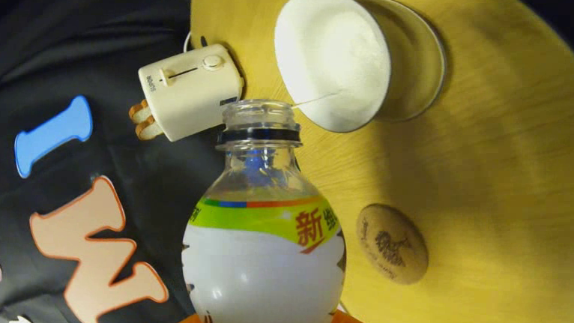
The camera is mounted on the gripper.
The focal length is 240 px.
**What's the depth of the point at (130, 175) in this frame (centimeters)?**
54.3 centimeters

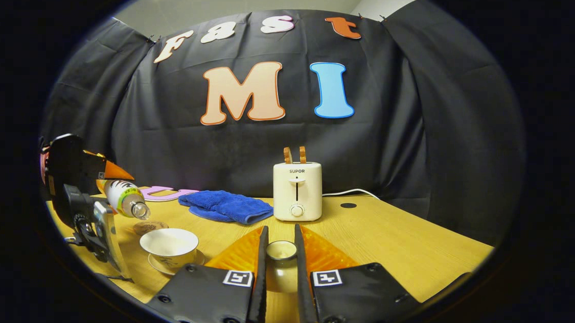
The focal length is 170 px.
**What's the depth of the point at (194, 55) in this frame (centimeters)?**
65.4 centimeters

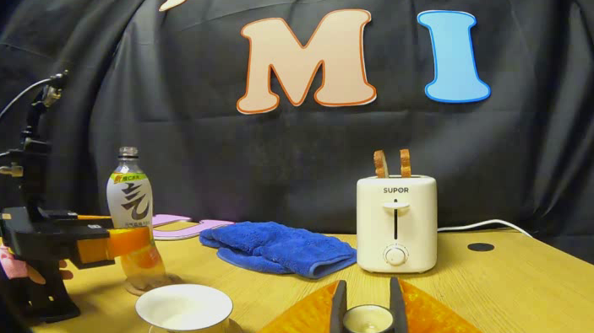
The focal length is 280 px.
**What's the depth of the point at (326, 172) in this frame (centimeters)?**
70.9 centimeters

